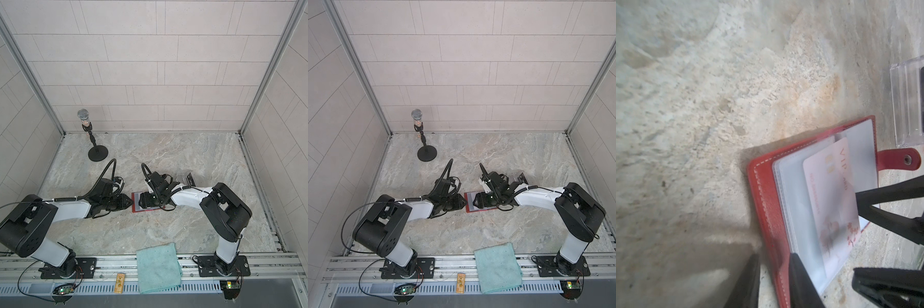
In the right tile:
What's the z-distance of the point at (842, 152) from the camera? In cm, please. 14.3 centimetres or so.
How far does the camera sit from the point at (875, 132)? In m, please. Depth: 0.186 metres.
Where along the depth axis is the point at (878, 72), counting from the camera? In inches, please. The depth is 8.0 inches.
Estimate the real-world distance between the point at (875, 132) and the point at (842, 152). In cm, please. Close to 7.2 centimetres.
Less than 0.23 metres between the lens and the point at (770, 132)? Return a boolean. true
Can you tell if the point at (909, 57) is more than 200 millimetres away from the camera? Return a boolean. true
